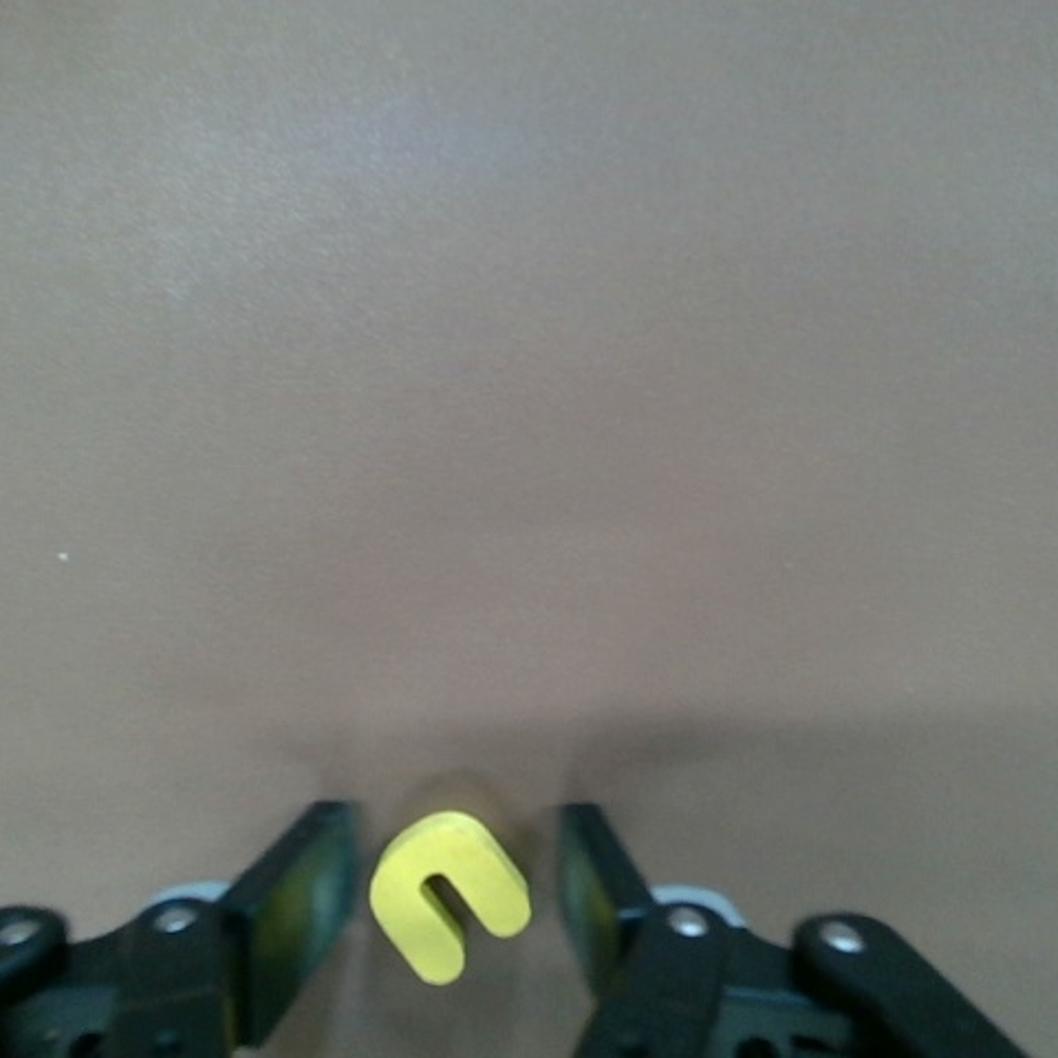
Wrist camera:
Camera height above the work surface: 5.9 inches
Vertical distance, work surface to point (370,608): 0.0 inches
